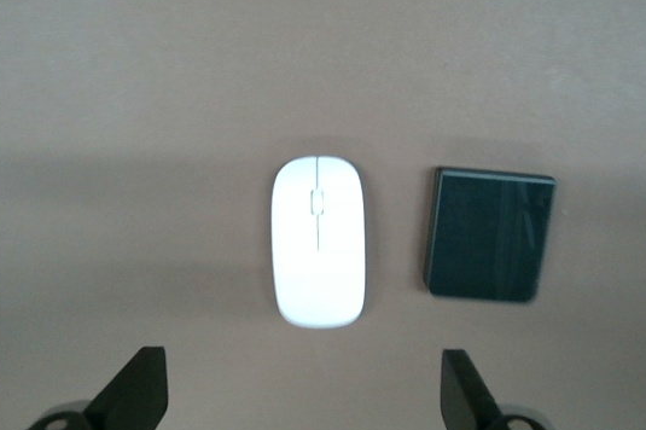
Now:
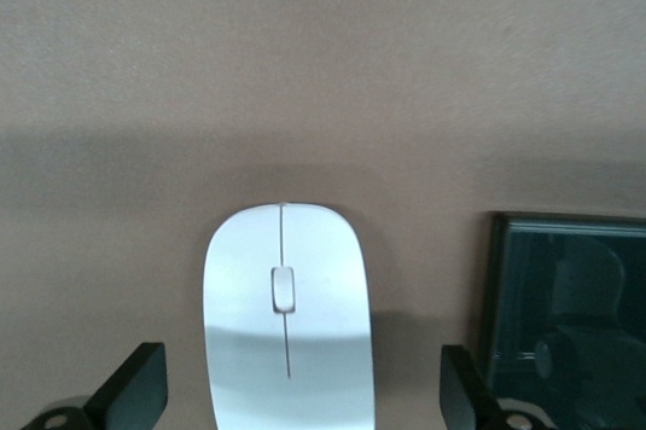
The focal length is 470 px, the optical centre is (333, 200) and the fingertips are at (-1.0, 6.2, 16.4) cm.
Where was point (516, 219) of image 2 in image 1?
[447, 169]
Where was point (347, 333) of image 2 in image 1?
[351, 228]
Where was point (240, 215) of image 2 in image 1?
[294, 162]
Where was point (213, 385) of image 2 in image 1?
[275, 256]
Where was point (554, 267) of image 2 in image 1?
[467, 198]
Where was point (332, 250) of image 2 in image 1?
[345, 182]
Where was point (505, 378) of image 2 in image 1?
[437, 264]
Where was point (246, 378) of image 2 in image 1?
[294, 252]
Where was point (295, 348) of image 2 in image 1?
[322, 234]
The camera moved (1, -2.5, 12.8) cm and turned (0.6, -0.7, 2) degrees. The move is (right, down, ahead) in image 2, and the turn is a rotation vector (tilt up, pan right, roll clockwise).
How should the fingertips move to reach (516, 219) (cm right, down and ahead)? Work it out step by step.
Match in image 1: (447, 169)
Lens distortion: small
Without the rotation = (447, 169) rotated by (-0.6, 0.7, -2) degrees = (452, 170)
Parallax in x = 452 − 516 = -64 px
Pixels from centre = 452 − 333 = 119 px
Depth = (focal length × move right − pixels from centre × move ahead) / parallax = (470 × 1 − 119 × 12.8) / (-64) = (470 − 1523.2) / (-64) = -1053.2 / (-64) = 16.5 cm
Right of the camera = (x − centre x) × depth / focal length = (516 − 333) × 16.5 / 470 = 6.4 cm
Down from the camera = (y − centre y) × depth / focal length = (219 − 200) × 16.5 / 470 = 0.7 cm
Offset = (right, down, depth) − fingertips = (6.4, 0.7, 16.5) − (-1.0, 6.2, 16.4) = (7.4, -5.5, 0.1) cm
Between the fingers? no
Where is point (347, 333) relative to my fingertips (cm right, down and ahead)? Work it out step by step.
Match in image 1: (351, 228)
Lens distortion: small
Without the rotation = (351, 228) rotated by (-0.6, 0.7, -2) degrees = (358, 232)
Parallax in y = 232 − 333 = -101 px
Pixels from centre = 232 − 200 = 32 px
Depth = (focal length × move down − pixels from centre × move ahead) / parallax = (470 × (-2.5) − 32 × 12.8) / (-101) = (-1175 − 409.6) / (-101) = -1584.6 / (-101) = 15.7 cm
Right of the camera = (x − centre x) × depth / focal length = (347 − 333) × 15.7 / 470 = 0.5 cm
Down from the camera = (y − centre y) × depth / focal length = (333 − 200) × 15.7 / 470 = 4.4 cm
Offset = (right, down, depth) − fingertips = (0.5, 4.4, 15.7) − (-1.0, 6.2, 16.4) = (1.5, -1.8, -0.7) cm
Between the fingers? maybe
